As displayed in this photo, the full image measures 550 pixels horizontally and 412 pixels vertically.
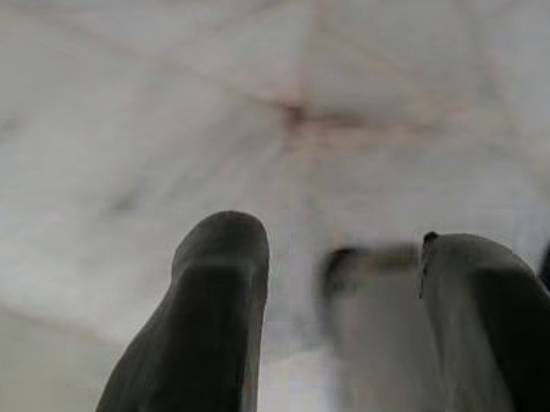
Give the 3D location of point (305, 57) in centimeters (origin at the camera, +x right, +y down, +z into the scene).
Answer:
(3.4, -16.6, 63.3)

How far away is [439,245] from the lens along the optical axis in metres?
0.094

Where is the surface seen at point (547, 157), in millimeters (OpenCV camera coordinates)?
(310, -55, 629)

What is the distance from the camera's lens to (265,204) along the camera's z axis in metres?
0.644

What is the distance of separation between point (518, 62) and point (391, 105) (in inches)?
6.01

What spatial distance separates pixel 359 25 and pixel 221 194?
24.6cm

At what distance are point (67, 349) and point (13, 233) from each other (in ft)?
0.485

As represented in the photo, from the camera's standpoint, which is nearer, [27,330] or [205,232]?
[205,232]

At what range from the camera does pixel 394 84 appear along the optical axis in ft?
2.070

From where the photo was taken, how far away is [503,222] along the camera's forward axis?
2.080 feet

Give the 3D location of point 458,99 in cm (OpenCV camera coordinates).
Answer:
(20.8, -11.9, 62.9)

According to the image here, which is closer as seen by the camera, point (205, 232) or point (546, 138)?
point (205, 232)

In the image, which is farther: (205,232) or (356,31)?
(356,31)

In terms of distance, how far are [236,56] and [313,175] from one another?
6.27 inches

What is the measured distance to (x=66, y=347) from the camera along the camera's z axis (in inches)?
26.31

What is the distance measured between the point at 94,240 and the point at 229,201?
162 mm

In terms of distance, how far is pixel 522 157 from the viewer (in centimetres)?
63.0

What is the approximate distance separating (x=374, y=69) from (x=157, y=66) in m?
0.246

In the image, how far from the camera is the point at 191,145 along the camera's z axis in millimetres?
644

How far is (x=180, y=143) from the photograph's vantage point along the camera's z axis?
2.114 ft

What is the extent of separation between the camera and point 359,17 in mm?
629
